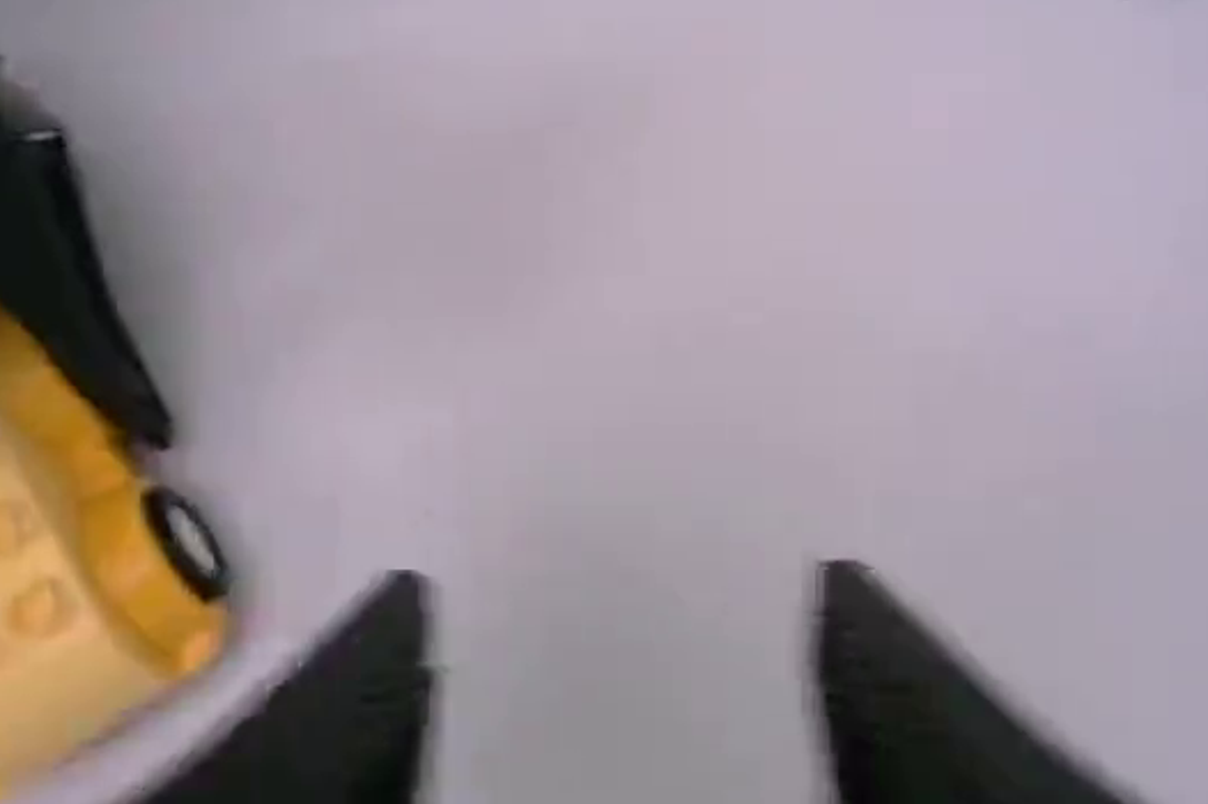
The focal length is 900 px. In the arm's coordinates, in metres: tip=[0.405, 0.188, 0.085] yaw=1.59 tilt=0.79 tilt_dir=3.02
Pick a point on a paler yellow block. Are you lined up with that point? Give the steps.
Paler yellow block: pixel (53, 584)
Where the gripper would land if it went straight down: (559, 604)
Gap right in the image ≈ -0.096 m
Gap up in the image ≈ 0.005 m
Image right, in the arm's axes = (cos(yaw), sin(yaw)) = (cos(1.59), sin(1.59)) = (-0.019, 1.000)
Image up, in the arm's axes = (-sin(yaw), cos(yaw)) = (-1.000, -0.019)
Move = gap right × image right + gap up × image up = -0.096 × (-0.019, 1.000) + 0.005 × (-1.000, -0.019) = (-0.003, -0.096) m
Goal = tip + move = (0.405, 0.188) + (-0.003, -0.096) = (0.402, 0.092) m
Distance to move = √((-0.003)² + (-0.096)²) = 0.096 m
Lined up (within 0.02 m)? 0.096 ≥ 0.02, so no
